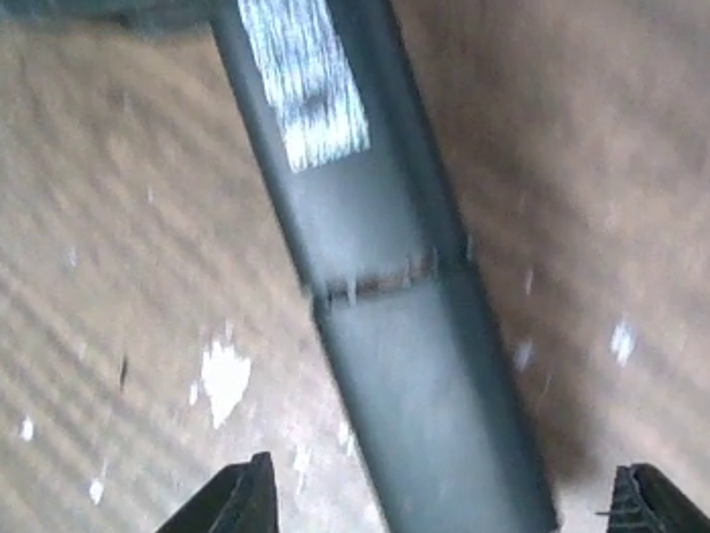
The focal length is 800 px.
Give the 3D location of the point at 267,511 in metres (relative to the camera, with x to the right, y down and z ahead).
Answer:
(-0.010, 0.029, 0.096)

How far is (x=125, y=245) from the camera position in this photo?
0.809 feet

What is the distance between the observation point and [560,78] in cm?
18.2

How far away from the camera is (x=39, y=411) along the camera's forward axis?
0.264 meters

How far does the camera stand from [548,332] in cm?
18.4

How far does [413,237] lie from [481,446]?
47 millimetres

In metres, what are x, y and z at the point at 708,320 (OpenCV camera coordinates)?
(0.077, 0.012, 0.166)

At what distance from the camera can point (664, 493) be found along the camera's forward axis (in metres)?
0.079

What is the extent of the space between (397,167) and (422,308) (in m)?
0.030

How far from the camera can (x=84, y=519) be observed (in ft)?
0.837

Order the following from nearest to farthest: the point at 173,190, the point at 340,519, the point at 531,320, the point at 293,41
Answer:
the point at 293,41, the point at 531,320, the point at 340,519, the point at 173,190

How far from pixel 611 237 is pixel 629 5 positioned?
0.176 ft

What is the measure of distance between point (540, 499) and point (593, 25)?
0.355ft

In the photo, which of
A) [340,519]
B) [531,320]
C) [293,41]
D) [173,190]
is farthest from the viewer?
[173,190]

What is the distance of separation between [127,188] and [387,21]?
11.6 centimetres

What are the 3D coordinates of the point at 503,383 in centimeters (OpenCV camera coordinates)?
(3.2, 2.5, 17.0)

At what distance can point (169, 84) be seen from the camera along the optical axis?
9.38 inches

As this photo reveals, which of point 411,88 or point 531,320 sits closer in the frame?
point 411,88

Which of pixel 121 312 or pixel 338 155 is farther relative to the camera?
pixel 121 312

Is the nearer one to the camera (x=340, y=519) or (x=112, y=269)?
(x=340, y=519)

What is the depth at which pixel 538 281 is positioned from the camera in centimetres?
18.5

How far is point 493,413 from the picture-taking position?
169mm

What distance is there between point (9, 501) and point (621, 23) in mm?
235
